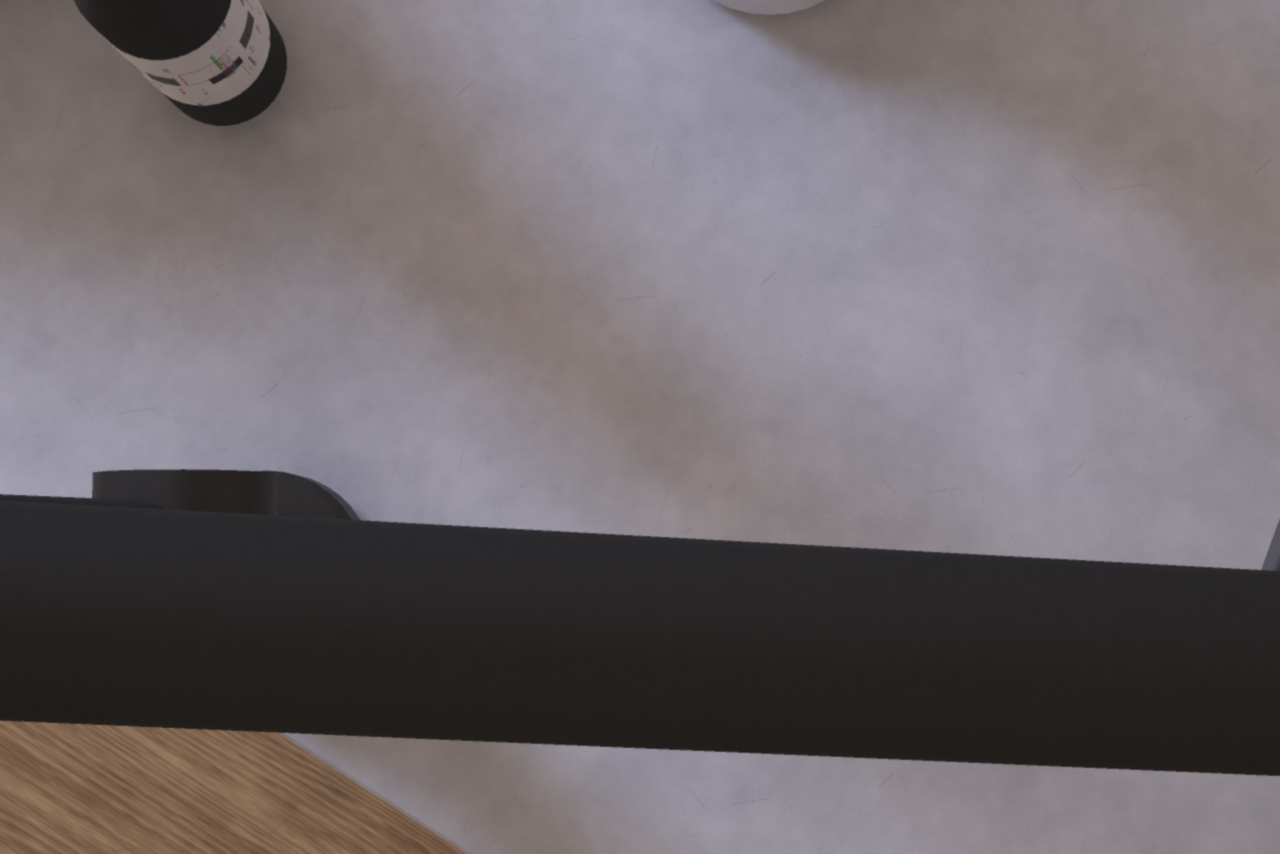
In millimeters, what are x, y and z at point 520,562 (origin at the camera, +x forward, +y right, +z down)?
(431, -28, 32)

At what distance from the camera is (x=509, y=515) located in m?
0.851

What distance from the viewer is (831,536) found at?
850 mm

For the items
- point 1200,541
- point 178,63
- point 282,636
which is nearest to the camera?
point 282,636

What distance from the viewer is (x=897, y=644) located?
433 millimetres

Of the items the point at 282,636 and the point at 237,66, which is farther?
the point at 237,66

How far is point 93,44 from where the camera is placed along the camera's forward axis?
0.867m

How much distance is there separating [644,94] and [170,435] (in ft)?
0.889

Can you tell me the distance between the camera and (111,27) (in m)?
0.719

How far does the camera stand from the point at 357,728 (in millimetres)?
431

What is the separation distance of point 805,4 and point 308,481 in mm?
315

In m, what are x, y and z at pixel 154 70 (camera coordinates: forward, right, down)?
(0.767, -0.201, -0.148)

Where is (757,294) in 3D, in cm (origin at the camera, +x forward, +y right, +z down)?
(85.8, 5.4, -6.1)

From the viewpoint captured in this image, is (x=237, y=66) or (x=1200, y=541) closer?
(x=237, y=66)

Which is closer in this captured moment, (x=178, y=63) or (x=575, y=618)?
(x=575, y=618)

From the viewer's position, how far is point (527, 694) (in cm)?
42.6

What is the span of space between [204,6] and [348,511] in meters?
0.231

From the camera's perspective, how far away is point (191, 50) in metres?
0.748

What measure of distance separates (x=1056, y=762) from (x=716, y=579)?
98 millimetres

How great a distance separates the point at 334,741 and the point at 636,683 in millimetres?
447

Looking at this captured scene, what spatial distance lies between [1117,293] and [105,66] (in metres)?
0.484

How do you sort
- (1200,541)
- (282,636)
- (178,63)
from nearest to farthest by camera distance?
(282,636) < (178,63) < (1200,541)

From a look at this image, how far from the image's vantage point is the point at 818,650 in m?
0.431
